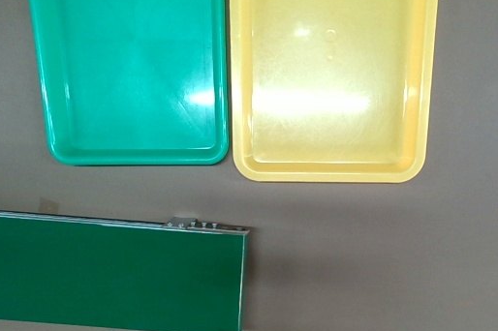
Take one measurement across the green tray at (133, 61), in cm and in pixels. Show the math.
True span ≈ 24.9 cm
Edges: (40, 75), (225, 75)
Span in pixels = 225 - 40 = 185 px
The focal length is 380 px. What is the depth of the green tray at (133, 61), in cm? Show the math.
Depth = focal length · true span / span in pixels = 380 · 24.9 / 185 = 51.1 cm
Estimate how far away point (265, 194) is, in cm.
55.4
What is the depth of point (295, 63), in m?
0.52
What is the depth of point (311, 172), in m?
0.53
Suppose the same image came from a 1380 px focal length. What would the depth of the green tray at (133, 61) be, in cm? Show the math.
Depth = focal length · true span / span in pixels = 1380 · 24.9 / 185 = 185.7 cm
